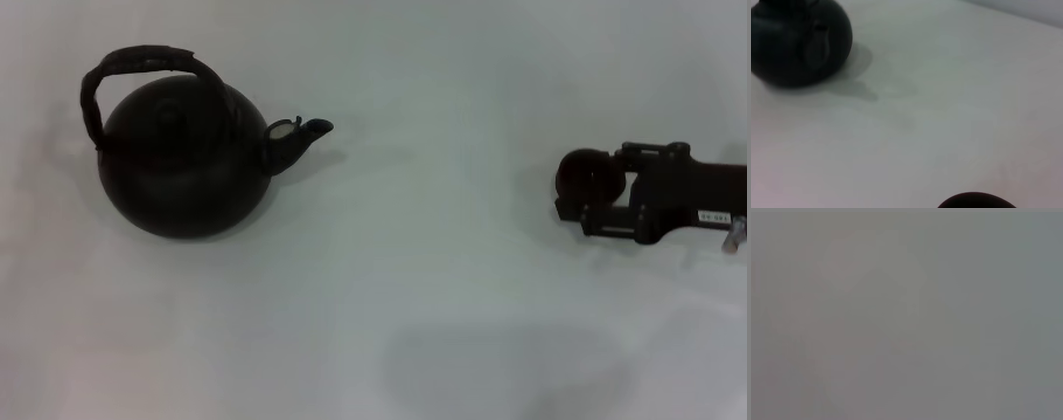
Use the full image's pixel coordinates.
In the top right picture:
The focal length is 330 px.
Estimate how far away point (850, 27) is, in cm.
39.8
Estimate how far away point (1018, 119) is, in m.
0.295
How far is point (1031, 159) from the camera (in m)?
0.256
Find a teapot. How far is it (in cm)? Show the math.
Pixel: (795, 38)
Endpoints: (751, 8), (851, 31)
Size in the image = √((851 − 751)² + (31 − 8)²) = 103 px
Actual size ≈ 11.4 cm
Distance = focal length × actual size / size in the image = 330 × 11.4 / 103 = 36.5 cm
